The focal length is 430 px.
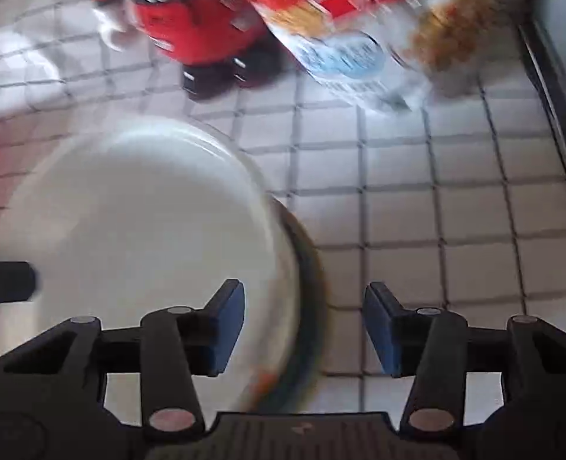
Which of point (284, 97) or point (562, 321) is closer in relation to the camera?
point (562, 321)

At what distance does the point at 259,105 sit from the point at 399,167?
123 mm

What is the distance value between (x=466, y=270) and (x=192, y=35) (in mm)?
235

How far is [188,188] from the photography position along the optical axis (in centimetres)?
19.1

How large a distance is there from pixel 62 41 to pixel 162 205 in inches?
11.21

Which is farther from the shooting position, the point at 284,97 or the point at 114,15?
the point at 284,97

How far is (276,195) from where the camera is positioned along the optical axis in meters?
0.299

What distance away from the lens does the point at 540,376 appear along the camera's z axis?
0.208 ft

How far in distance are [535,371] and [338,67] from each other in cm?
24.1

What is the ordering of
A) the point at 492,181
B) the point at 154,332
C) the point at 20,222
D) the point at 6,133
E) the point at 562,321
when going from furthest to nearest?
the point at 6,133 → the point at 492,181 → the point at 562,321 → the point at 20,222 → the point at 154,332

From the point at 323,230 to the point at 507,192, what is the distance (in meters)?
0.124

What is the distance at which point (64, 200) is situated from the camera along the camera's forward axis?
0.189m

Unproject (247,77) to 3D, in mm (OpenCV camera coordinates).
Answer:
(-29, -123, 341)

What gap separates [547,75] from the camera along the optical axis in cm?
25.5

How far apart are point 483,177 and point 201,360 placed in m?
0.236

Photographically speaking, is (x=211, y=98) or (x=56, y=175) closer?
(x=56, y=175)

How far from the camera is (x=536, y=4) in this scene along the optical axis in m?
0.256

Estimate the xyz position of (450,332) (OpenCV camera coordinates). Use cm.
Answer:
(3.4, 2.1, 8.4)

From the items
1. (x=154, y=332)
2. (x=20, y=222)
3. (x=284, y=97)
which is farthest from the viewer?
(x=284, y=97)

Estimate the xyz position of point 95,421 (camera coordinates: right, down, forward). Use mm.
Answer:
(-28, 29, 56)

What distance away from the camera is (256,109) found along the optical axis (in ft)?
1.106

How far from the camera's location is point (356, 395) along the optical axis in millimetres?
232

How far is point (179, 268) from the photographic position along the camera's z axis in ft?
0.649
